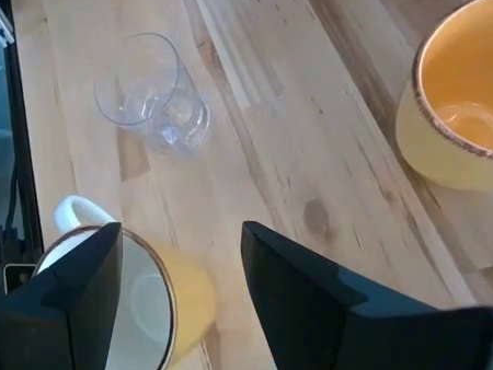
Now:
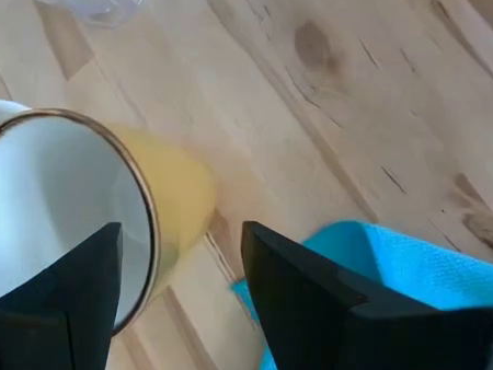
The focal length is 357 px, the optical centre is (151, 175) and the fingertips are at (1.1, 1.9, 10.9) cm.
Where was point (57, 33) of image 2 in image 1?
[125, 146]
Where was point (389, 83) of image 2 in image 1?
[367, 264]
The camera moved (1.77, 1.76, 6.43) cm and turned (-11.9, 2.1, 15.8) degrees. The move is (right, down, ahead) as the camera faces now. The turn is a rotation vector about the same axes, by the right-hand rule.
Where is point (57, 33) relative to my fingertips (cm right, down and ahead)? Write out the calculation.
In image 1: (125, 146)
Lens distortion: small
With the camera's turn undone = (125, 146) rotated by (11.9, -2.1, -15.8) degrees = (93, 80)
Shift in y = 80 - 33 = 47 px
Pixels from centre = 80 - 175 = -95 px
Depth = (focal length × move down - pixels from centre × move ahead) / shift = (357 × 1.76 - (-95) × 6.43) / 47 = (628.32 - (-610.85)) / 47 = 1239.17 / 47 = 26.4 cm
Right of the camera = (x - centre x) × depth / focal length = (57 - 151) × 26.4 / 357 = -7.0 cm
Down from the camera = (y - centre y) × depth / focal length = (33 - 175) × 26.4 / 357 = -10.5 cm
From the fingertips = (right, down, depth) - fingertips = (-7.0, -10.5, 26.4) - (1.1, 1.9, 10.9) = (-8.1, -12.4, 15.5) cm
Between the fingers? no
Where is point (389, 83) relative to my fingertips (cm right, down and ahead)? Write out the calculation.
In image 1: (367, 264)
Lens distortion: small
With the camera's turn undone = (367, 264) rotated by (11.9, -2.1, -15.8) degrees = (353, 130)
Shift in y = 130 - 83 = 47 px
Pixels from centre = 130 - 175 = -45 px
Depth = (focal length × move down - pixels from centre × move ahead) / shift = (357 × 1.76 - (-45) × 6.43) / 47 = (628.32 - (-289.35)) / 47 = 917.67 / 47 = 19.5 cm
Right of the camera ≈ 13.2 cm
Down from the camera ≈ -5.1 cm
From the fingertips = (right, down, depth) - fingertips = (13.2, -5.1, 19.5) - (1.1, 1.9, 10.9) = (12.1, -7.0, 8.6) cm
Between the fingers? no
